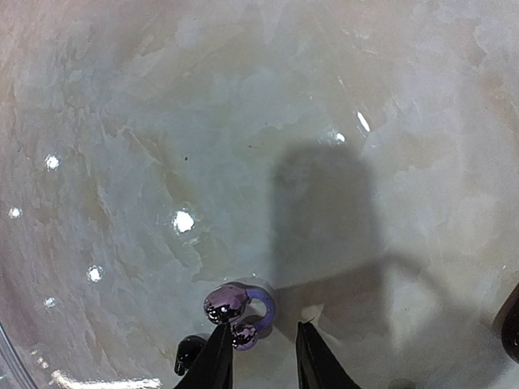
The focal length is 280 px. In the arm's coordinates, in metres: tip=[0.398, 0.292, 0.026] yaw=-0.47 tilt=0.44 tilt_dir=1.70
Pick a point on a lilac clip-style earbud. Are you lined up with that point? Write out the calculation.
Lilac clip-style earbud: at (225, 303)
Where the gripper would land: (273, 316)
Gap right in the picture ≈ -0.017 m
Gap up in the picture ≈ 0.008 m
Picture right, in the arm's axes = (cos(yaw), sin(yaw)) = (cos(-0.47), sin(-0.47)) = (0.892, -0.453)
Picture up, in the arm's axes = (-sin(yaw), cos(yaw)) = (0.453, 0.892)
Move = gap right * picture right + gap up * picture up = -0.017 * (0.892, -0.453) + 0.008 * (0.453, 0.892) = (-0.012, 0.015) m
Goal = tip + move = (0.398, 0.292) + (-0.012, 0.015) = (0.386, 0.307) m
Length of the move = sqrt((-0.012)^2 + 0.015^2) = 0.019 m
Lined up (within 0.02 m)? 0.019 < 0.02, so yes
